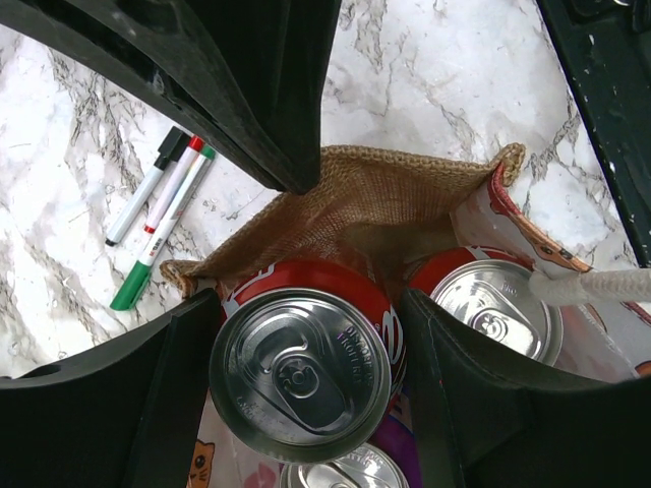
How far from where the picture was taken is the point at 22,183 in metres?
0.326

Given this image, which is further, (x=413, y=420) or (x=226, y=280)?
(x=226, y=280)

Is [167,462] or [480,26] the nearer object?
[167,462]

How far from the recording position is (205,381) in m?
0.124

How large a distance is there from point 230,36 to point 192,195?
0.769 feet

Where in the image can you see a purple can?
(336, 473)

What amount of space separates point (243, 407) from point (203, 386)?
1.5cm

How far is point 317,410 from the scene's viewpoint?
11.4 centimetres

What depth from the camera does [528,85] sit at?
0.266 meters

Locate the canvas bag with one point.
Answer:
(387,193)

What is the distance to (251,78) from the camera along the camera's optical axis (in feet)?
0.298

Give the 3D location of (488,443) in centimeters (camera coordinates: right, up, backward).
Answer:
(2.6, -3.2, -6.5)

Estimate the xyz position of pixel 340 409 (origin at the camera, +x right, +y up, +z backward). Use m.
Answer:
(0.003, -0.046, -0.114)

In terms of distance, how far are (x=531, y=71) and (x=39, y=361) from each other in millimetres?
427

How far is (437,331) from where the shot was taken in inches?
3.93

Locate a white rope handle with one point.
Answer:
(600, 287)

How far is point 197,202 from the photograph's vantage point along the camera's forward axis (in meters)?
0.300

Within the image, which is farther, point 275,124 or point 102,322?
point 102,322

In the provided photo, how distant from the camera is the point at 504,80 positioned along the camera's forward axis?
269 millimetres

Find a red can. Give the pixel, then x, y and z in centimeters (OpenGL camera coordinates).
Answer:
(300, 371), at (-0.8, -3.5, -11.4)

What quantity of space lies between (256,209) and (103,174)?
5.21 inches
